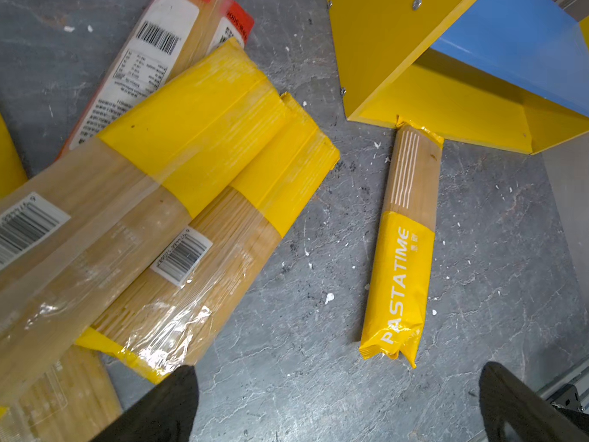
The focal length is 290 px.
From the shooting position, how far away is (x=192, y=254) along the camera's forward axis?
0.236 m

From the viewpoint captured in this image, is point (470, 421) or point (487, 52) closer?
point (487, 52)

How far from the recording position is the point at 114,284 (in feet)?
0.654

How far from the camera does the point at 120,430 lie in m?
0.075

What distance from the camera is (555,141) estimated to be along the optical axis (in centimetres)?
52.5

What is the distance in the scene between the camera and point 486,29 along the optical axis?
11.57 inches

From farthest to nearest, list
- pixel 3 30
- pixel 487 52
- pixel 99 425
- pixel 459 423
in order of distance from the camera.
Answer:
pixel 459 423
pixel 487 52
pixel 3 30
pixel 99 425

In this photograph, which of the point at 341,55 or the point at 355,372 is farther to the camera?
the point at 341,55

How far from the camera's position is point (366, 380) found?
303 mm

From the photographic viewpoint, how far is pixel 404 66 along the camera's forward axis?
0.281 metres

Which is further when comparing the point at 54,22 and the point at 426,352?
the point at 426,352

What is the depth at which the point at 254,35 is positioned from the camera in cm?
34.6

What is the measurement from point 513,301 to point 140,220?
1.750 ft

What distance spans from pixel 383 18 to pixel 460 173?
27.0 cm

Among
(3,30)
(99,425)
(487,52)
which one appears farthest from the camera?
(487,52)

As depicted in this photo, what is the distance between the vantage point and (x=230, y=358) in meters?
0.261

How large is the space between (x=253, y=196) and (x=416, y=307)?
209 millimetres

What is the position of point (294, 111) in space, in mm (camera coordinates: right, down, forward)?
(2, -109, 309)

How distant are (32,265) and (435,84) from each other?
0.523 meters

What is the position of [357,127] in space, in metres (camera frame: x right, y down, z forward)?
(0.087, -0.118, 0.380)

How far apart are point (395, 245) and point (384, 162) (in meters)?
0.119

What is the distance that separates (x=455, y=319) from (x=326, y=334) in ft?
0.674

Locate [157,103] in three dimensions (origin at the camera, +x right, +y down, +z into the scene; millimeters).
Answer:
(-100, -82, 236)
